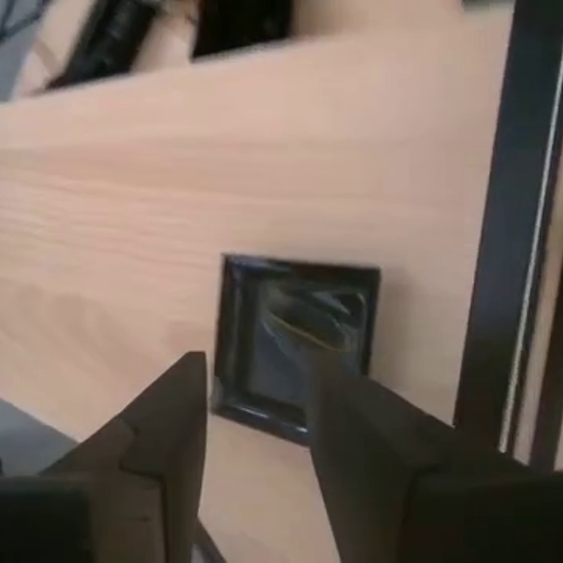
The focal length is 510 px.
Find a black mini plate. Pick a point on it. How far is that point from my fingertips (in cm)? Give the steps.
Where the fingertips would meet: pixel (260, 372), depth ~ 10.9 cm
Black mini plate: pixel (299, 305), depth ~ 17.8 cm
Ahead = object depth - fingertip depth = 17.8 - 10.9 = 6.9 cm
Right of the fingertips ~ 2.0 cm
Down from the fingertips ~ -1.2 cm
Distance = sqrt(ahead**2 + right**2 + down**2) = sqrt(6.9**2 + 2.0**2 + (-1.2)**2) = 7.3 cm
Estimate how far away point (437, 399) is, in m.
0.16
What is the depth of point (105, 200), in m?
0.27
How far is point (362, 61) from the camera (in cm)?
18.3
